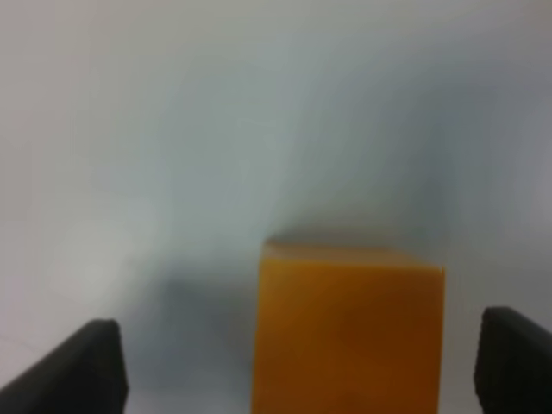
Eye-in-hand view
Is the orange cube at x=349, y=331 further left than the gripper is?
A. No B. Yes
A
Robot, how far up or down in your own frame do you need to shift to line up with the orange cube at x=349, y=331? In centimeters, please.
up by 1.1cm
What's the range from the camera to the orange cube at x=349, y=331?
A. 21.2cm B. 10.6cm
B
